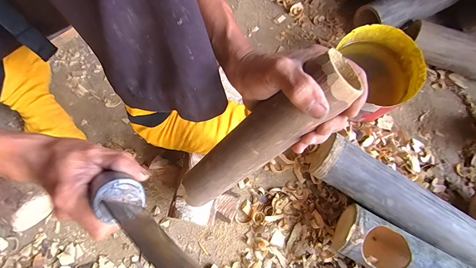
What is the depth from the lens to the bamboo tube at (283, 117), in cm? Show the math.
Edges: (182, 194), (352, 66)
Actual size parallel to the image plane ≈ 22.9 cm
Apparent size = √((352 - 182)² + (194 - 66)²) = 213 px
Focal length ≈ 260 px
Distance from the camera = focal length · actual size / apparent size = 260 · 22.9 / 213 = 28.0 cm
